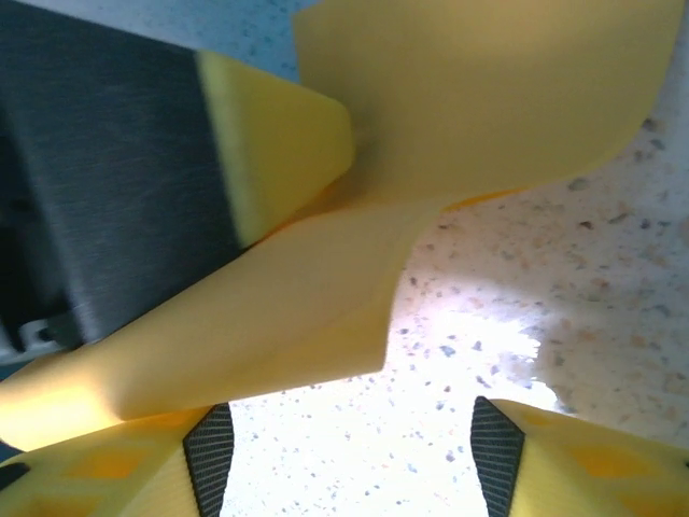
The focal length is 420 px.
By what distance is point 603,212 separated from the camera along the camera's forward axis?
81mm

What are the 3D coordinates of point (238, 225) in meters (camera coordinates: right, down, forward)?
(-0.020, -0.007, 0.079)

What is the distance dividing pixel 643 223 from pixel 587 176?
0.52 inches

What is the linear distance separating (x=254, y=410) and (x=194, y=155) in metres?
0.166

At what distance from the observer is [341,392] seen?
0.508 feet

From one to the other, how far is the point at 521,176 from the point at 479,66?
26 mm

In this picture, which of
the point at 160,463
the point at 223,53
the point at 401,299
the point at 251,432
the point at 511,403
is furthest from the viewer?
the point at 251,432

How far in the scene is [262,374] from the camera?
2.91 inches

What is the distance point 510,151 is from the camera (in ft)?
0.297

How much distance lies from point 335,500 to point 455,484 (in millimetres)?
71

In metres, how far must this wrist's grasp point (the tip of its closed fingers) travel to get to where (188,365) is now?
0.039

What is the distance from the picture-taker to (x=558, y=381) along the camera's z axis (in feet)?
0.313

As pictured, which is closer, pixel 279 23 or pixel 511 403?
pixel 511 403

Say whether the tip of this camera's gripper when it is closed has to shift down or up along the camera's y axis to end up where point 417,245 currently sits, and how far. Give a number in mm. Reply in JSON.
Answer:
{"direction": "up", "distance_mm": 39}

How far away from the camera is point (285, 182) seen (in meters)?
0.085

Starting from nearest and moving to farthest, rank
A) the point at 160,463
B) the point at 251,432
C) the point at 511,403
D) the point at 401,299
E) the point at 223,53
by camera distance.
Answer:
1. the point at 160,463
2. the point at 511,403
3. the point at 401,299
4. the point at 223,53
5. the point at 251,432

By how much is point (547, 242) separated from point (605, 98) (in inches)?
1.16

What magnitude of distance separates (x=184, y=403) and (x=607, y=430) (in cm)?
7.5

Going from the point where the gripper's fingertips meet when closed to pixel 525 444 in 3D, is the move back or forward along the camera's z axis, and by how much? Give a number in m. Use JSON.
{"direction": "back", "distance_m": 0.025}

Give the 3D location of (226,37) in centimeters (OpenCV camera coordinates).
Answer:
(-4.4, -8.3, 15.5)

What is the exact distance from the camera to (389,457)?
144 millimetres

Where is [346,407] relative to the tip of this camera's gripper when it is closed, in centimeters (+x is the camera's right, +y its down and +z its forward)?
(-0.1, 1.9, 6.2)

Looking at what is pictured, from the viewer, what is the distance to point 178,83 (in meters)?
0.070

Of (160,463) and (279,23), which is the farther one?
(279,23)

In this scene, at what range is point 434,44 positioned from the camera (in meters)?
0.097

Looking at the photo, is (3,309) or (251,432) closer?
(3,309)

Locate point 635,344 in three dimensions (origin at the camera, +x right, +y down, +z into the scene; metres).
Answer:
(0.057, 0.016, 0.082)
